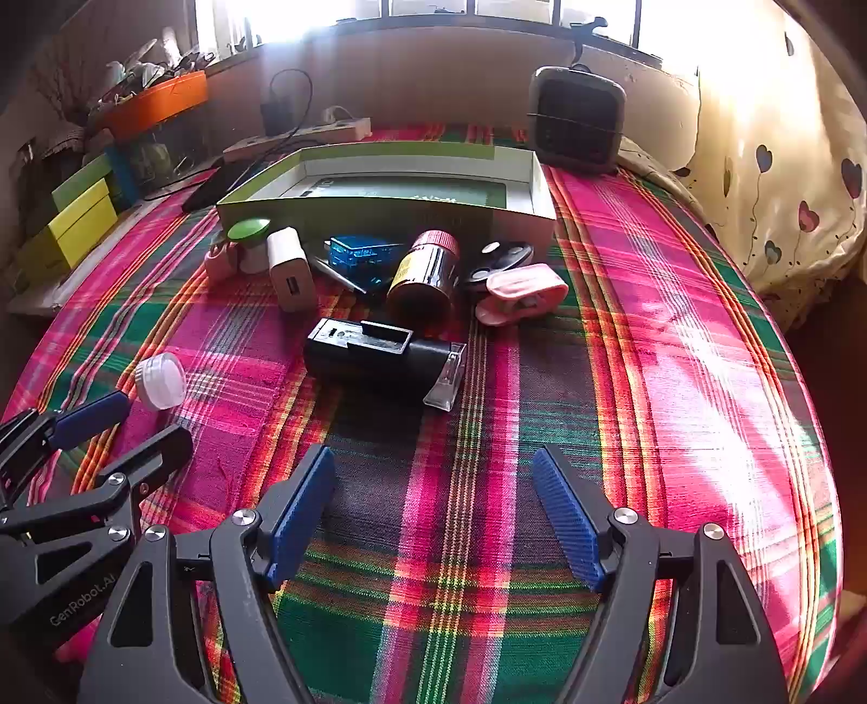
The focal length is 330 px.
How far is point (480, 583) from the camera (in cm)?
9.4
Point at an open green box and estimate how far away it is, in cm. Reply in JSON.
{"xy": [380, 209], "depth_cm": 18.5}
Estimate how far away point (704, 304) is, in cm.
18.2
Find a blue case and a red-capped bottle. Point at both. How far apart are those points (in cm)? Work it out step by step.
Blue case: pixel (361, 255), depth ~ 16.0 cm
Red-capped bottle: pixel (426, 276), depth ~ 13.9 cm
Offset across the image ~ 3.8 cm
Depth offset = 16.0 - 13.9 = 2.1 cm
Total distance = sqrt(offset across the image**2 + depth offset**2) = sqrt(3.8**2 + 2.1**2) = 4.3 cm
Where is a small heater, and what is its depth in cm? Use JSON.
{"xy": [577, 117], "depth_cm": 27.9}
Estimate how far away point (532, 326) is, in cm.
16.4
